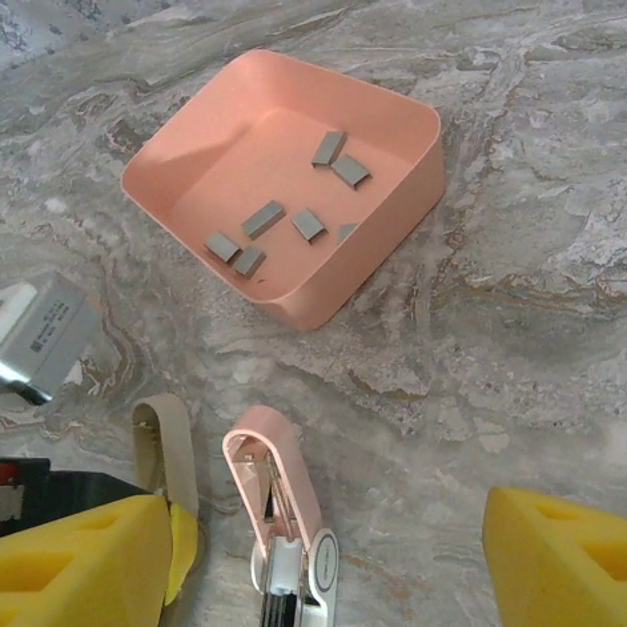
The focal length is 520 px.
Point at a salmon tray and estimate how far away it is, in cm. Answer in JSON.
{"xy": [361, 260], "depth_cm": 25.4}
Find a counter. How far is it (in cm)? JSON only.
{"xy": [586, 265], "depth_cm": 23.2}
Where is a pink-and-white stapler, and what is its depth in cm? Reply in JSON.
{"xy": [280, 493], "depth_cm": 19.7}
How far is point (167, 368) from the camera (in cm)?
30.0
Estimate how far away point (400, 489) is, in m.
0.217
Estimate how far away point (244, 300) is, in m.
0.301
